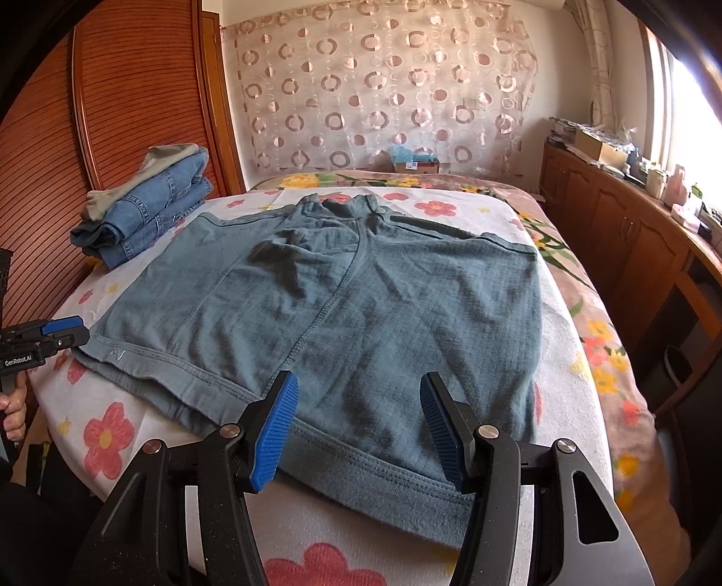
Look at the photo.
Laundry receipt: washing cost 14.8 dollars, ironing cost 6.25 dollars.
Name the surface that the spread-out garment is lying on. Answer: It is lying on a bed covered with a white floral sheet.
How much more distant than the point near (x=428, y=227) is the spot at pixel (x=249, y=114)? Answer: 140.0 centimeters
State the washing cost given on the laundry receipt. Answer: The washing cost was 14.8 dollars.
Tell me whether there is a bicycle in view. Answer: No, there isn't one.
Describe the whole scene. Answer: A blue-grey garment is spread out on a bed with a floral sheet, with a small pile of folded clothes at the left side. Black gripper jaws with blue pads reach in from the bottom, and part of another gripper held by a hand shows at the left edge. Behind the bed is a curtain with a ring pattern, and a wooden cabinet with items on top runs along the right.
